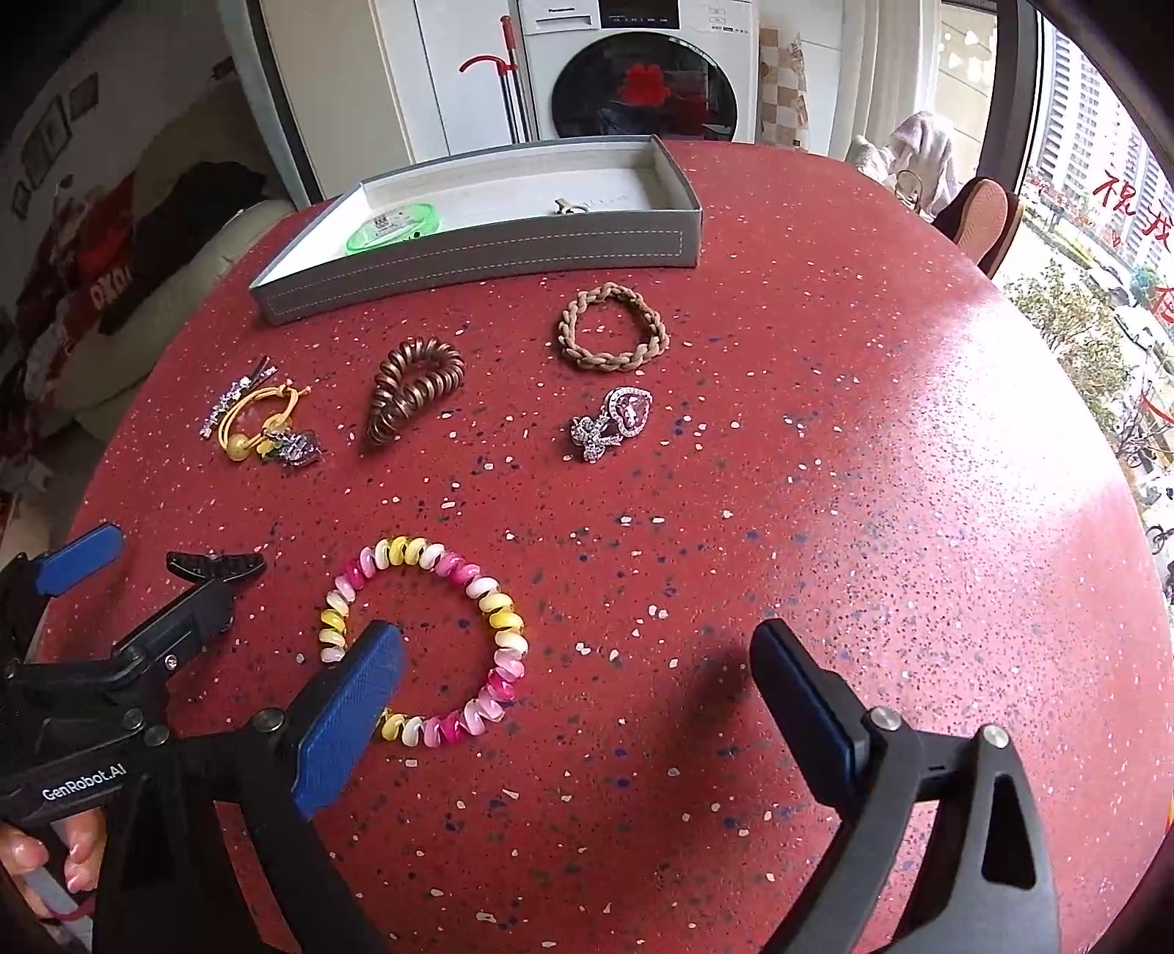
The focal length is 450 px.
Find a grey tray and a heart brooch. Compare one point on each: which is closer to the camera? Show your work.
Grey tray: at (478, 254), depth ≈ 21.9 cm
Heart brooch: at (615, 423), depth ≈ 15.7 cm
Comparison: 15.7 < 21.9
Closer: heart brooch
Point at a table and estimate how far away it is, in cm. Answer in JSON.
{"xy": [916, 478], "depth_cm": 14.2}
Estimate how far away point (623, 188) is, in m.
0.295
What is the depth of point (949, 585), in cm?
11.8
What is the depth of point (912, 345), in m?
0.182
